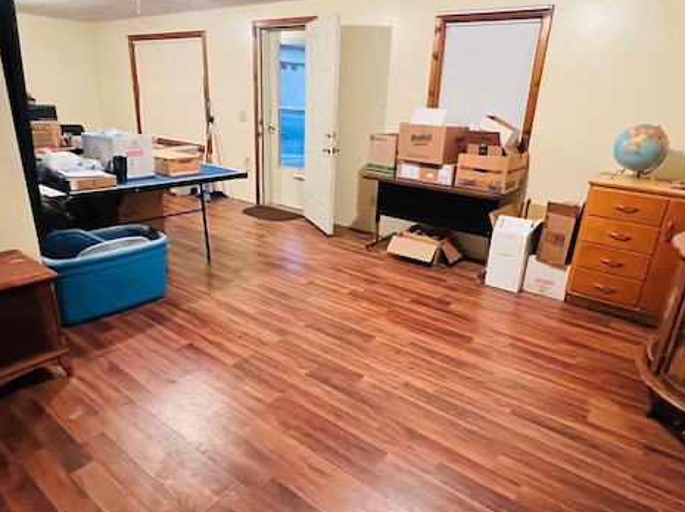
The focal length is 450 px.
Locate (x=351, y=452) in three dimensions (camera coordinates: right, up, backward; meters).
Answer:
(0.04, -0.82, -1.84)

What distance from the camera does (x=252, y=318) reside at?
2.90 m

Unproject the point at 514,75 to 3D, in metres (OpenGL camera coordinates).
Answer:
(1.41, 1.48, -3.70)

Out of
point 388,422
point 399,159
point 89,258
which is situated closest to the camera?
point 388,422

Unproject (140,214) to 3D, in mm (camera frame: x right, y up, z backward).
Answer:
(-1683, 346, -3727)

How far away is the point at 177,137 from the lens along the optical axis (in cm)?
644

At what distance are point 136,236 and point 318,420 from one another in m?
1.84

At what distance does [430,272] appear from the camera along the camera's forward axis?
12.6 feet

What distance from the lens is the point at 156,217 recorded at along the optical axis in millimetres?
3735

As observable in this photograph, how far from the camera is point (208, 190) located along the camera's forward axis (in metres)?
6.09

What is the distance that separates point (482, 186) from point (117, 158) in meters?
2.67

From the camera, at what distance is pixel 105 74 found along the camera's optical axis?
7.04 m

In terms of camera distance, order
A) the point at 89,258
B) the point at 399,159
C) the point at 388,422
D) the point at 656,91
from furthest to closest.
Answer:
1. the point at 399,159
2. the point at 656,91
3. the point at 89,258
4. the point at 388,422

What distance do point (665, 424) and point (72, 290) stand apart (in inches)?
126

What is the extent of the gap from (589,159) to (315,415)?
288 centimetres

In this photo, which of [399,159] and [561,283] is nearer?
[561,283]

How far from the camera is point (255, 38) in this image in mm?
5117

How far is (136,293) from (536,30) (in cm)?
355

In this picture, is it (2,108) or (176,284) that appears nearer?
(2,108)

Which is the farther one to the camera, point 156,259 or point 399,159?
point 399,159

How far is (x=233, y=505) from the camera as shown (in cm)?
156

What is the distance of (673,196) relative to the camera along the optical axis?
2.76 metres

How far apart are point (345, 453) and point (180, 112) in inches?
227
